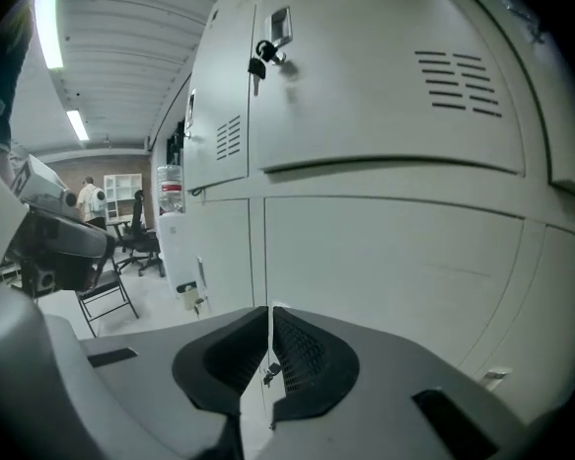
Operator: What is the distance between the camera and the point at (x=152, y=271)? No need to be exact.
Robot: 67 inches.
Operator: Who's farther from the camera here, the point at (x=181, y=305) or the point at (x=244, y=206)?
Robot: The point at (x=181, y=305).
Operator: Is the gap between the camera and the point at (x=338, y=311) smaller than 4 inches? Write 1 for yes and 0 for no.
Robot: 0
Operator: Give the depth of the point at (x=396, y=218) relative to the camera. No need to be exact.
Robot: 4 inches.
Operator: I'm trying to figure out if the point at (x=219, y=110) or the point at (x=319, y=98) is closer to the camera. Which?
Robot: The point at (x=319, y=98).
